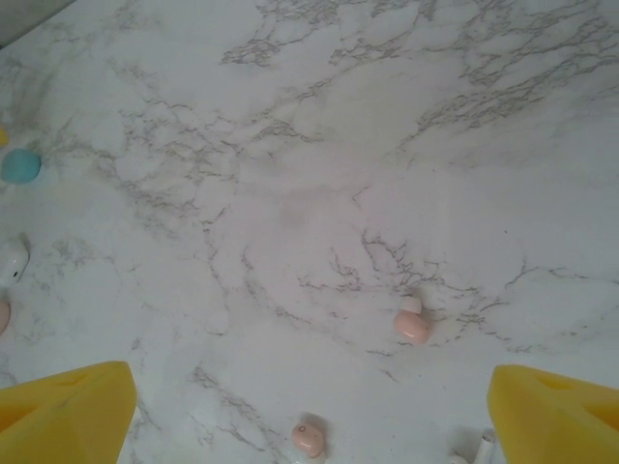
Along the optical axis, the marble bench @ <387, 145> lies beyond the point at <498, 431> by six inches.
